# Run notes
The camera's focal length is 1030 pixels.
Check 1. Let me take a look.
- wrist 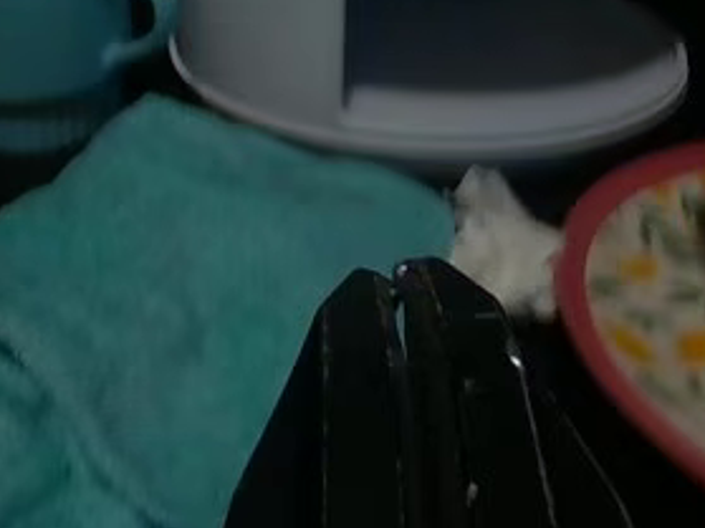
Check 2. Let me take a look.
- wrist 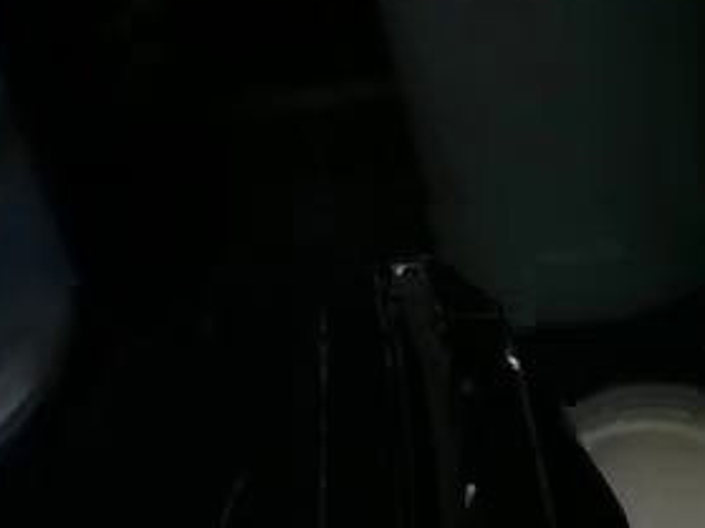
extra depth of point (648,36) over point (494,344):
227 millimeters
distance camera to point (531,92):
320 millimeters
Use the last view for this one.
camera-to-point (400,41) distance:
342 millimeters
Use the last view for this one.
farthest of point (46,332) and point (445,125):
Point (46,332)
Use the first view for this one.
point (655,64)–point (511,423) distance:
394 millimeters
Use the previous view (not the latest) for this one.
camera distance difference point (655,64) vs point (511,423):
363 millimeters
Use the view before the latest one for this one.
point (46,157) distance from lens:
386 millimeters
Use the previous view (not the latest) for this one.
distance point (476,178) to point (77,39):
157 millimeters
